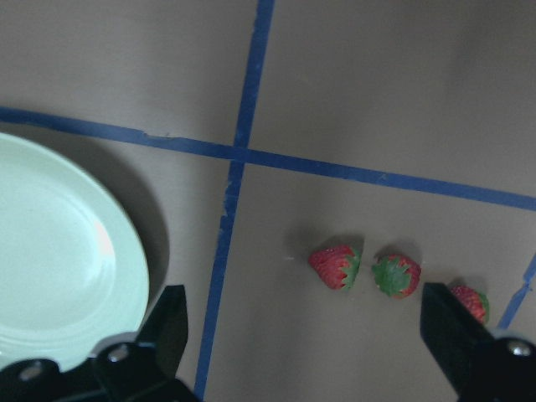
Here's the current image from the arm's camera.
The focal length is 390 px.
Looking at the picture, what's the actual width of the red strawberry at 336,264 (centimeters)?
3.0cm.
